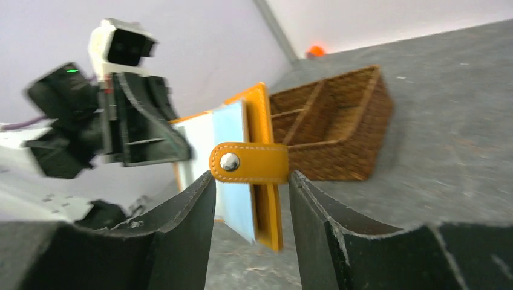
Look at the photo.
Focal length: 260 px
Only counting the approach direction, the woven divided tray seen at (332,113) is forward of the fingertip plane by 29.2 cm.
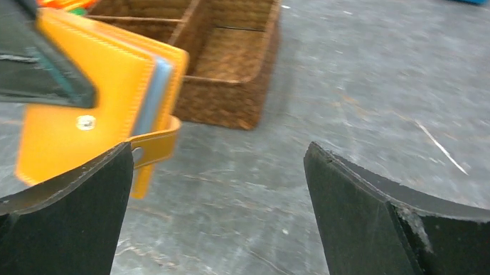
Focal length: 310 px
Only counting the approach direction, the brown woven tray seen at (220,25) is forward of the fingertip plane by 33.4 cm.
